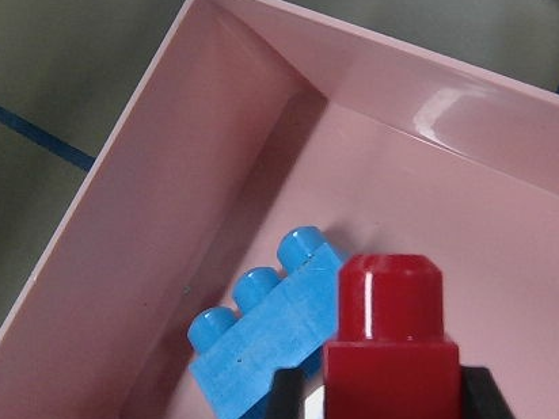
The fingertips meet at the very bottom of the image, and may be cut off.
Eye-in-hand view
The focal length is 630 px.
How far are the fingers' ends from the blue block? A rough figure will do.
About 15 centimetres.
